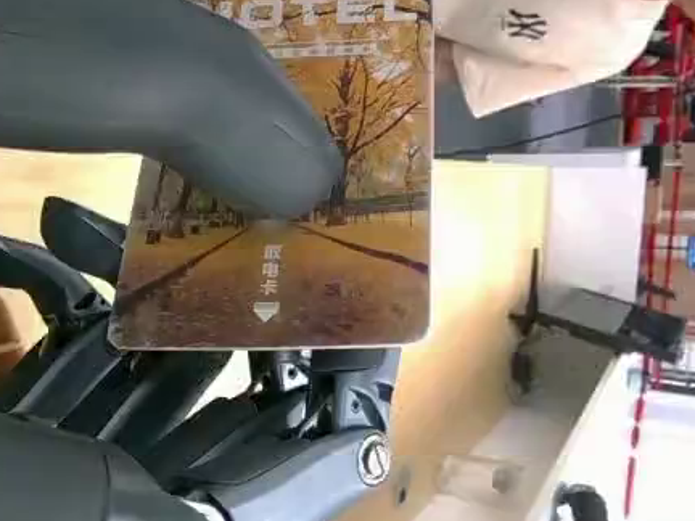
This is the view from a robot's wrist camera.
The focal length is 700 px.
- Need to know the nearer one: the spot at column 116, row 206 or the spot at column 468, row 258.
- the spot at column 116, row 206
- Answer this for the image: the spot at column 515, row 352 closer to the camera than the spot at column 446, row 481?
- no
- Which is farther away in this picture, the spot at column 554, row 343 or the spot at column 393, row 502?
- the spot at column 554, row 343
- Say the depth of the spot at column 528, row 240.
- 6.1 ft
